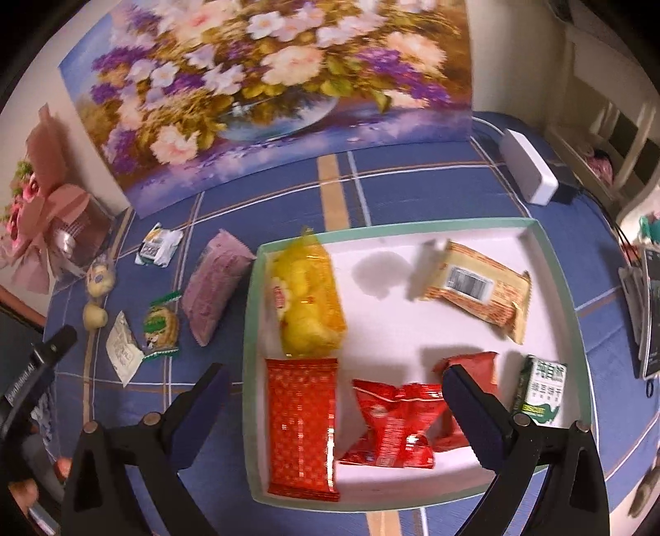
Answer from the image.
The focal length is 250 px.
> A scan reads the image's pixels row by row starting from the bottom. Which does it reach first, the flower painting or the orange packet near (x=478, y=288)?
the orange packet
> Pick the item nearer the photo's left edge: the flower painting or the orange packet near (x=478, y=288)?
the flower painting
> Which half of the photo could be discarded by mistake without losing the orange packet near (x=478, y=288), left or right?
left
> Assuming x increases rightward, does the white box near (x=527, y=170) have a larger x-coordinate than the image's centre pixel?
yes
